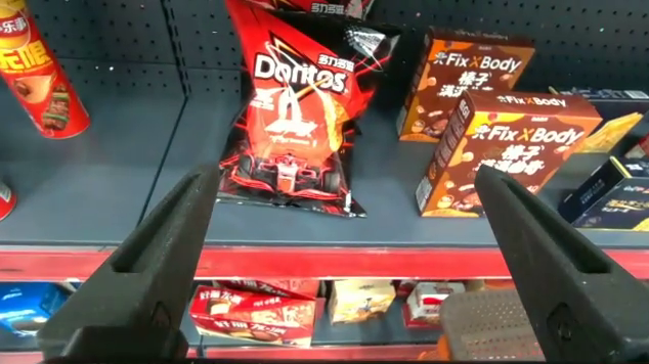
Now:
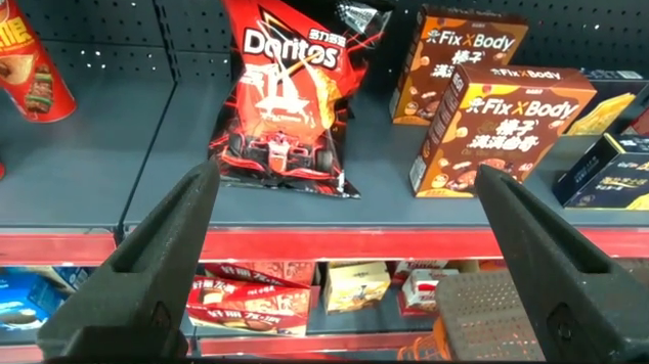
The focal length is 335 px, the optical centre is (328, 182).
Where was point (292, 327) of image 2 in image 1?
[297, 338]
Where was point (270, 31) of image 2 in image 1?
[280, 56]
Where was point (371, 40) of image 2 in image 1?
[378, 63]
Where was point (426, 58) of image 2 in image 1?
[433, 79]
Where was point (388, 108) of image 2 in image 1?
[395, 125]
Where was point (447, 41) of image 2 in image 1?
[454, 63]
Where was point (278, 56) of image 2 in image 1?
[288, 81]
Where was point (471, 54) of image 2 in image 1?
[477, 75]
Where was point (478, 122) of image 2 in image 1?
[484, 147]
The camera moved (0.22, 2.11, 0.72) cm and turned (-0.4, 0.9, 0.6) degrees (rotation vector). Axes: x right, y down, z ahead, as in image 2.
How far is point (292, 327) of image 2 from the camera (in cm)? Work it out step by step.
Match in image 1: (297, 338)
Lens distortion: small
Corrected for the turn = (297, 338) rotated by (0.4, -0.9, -0.6) degrees = (293, 336)
Disparity in y = 336 - 327 = 9 px, too small to triangulate
Estimated depth ≈ 65.5 cm
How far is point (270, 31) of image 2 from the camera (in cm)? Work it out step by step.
Match in image 1: (280, 56)
Lens distortion: small
Corrected for the turn = (280, 56) rotated by (0.4, -0.9, -0.6) degrees = (273, 54)
Disparity in y = 54 - 31 = 23 px
Pixels from centre = 54 - 182 = -128 px
Depth = (focal length * move down - pixels from centre * move ahead) / disparity = (335 * 2.11 - (-128) * 0.72) / 23 = (706.85 - (-92.16)) / 23 = 799.01 / 23 = 34.7 cm
